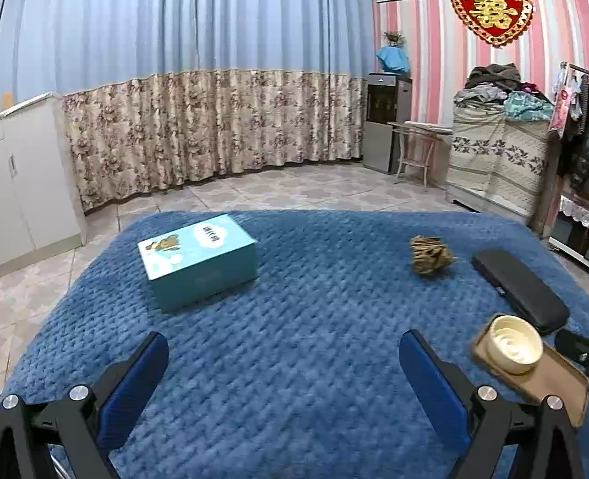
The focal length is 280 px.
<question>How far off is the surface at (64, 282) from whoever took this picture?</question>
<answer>roughly 102 cm</answer>
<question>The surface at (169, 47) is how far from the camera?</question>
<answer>roughly 160 cm</answer>
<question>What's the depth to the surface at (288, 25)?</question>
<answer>roughly 200 cm</answer>
